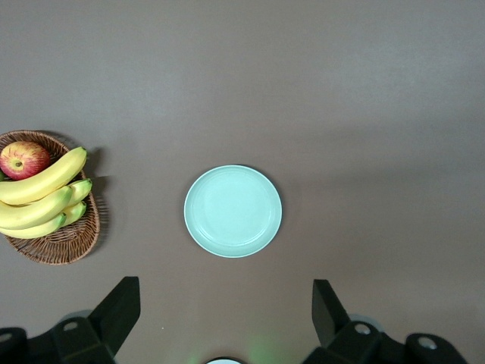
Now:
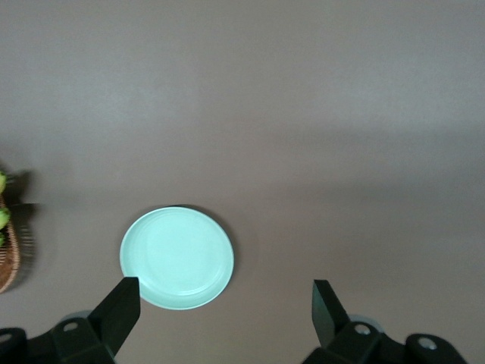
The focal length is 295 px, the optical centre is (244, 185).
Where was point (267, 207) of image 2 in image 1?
[306, 160]
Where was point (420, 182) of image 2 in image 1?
[439, 125]
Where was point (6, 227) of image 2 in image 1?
[89, 195]
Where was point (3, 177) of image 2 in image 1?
[85, 152]
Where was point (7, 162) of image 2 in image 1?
[83, 142]
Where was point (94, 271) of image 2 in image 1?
[160, 231]
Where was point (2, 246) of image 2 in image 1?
[84, 214]
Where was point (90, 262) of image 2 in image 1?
[156, 224]
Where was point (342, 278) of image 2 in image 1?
[375, 219]
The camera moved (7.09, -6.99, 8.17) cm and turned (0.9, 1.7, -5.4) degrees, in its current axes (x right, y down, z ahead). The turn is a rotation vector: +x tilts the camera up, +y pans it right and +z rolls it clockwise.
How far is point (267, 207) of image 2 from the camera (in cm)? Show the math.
Same point in image 1: (306, 160)
Lens distortion: small
Without the rotation = (306, 160) rotated by (-0.9, -1.7, 5.4) degrees = (299, 170)
Parallax in y = 170 - 207 = -37 px
Pixels from centre = 170 - 185 = -15 px
Depth = (focal length * move down - pixels from centre * move ahead) / parallax = (295 * (-6.99) - (-15) * 8.17) / (-37) = (-2062.05 - (-122.55)) / (-37) = -1939.5 / (-37) = 52.4 cm
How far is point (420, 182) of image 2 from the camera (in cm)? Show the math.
Same point in image 1: (439, 125)
Lens distortion: small
Without the rotation = (439, 125) rotated by (-0.9, -1.7, 5.4) degrees = (431, 149)
Parallax in y = 149 - 182 = -33 px
Pixels from centre = 149 - 185 = -36 px
Depth = (focal length * move down - pixels from centre * move ahead) / parallax = (295 * (-6.99) - (-36) * 8.17) / (-33) = (-2062.05 - (-294.12)) / (-33) = -1767.93 / (-33) = 53.6 cm
